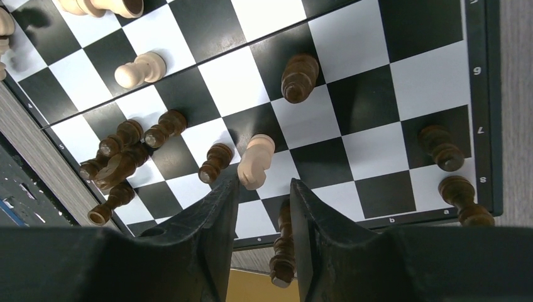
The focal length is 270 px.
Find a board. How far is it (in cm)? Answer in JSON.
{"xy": [415, 81], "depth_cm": 13.4}
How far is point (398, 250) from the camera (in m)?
0.033
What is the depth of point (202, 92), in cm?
15.7
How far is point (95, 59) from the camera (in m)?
0.159
